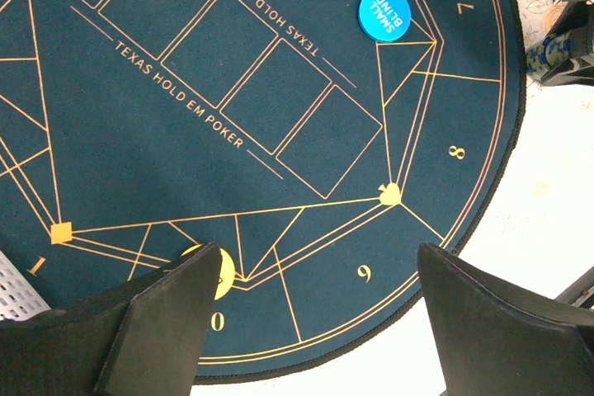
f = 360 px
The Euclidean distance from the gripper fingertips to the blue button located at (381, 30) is 258 mm.
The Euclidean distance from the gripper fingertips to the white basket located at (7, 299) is 234 mm.
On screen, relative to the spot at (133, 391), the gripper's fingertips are higher.
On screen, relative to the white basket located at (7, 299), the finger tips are higher.
